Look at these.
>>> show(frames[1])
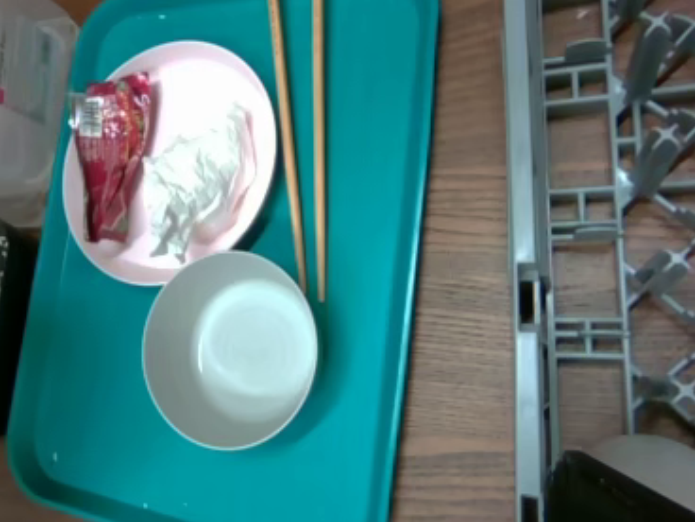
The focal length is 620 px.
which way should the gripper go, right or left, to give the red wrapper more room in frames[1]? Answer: right
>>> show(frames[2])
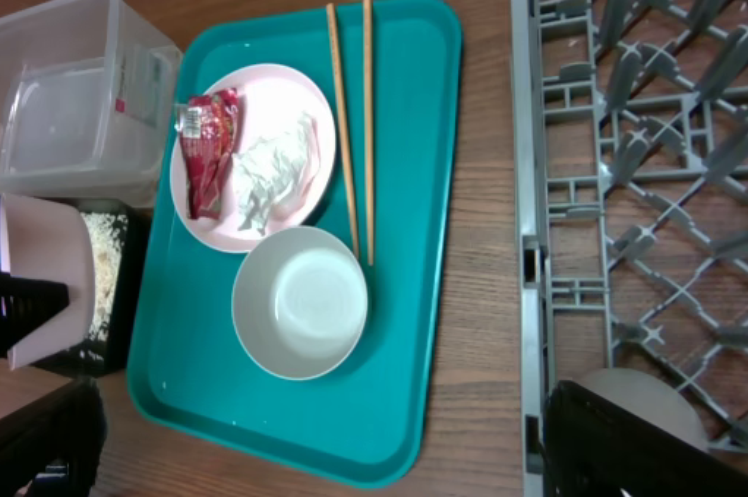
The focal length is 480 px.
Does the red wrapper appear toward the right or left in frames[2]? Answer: left
